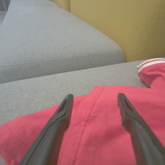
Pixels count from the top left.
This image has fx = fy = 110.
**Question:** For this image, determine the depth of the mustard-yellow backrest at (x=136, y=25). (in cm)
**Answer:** 48.5

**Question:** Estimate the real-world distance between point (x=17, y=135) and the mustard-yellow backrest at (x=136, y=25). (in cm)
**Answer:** 57.2

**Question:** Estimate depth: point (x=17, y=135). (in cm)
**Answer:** 11.9

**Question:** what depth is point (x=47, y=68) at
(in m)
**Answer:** 0.407

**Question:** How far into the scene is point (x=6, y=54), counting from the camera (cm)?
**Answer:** 39.4

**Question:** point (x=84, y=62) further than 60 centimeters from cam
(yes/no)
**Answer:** no

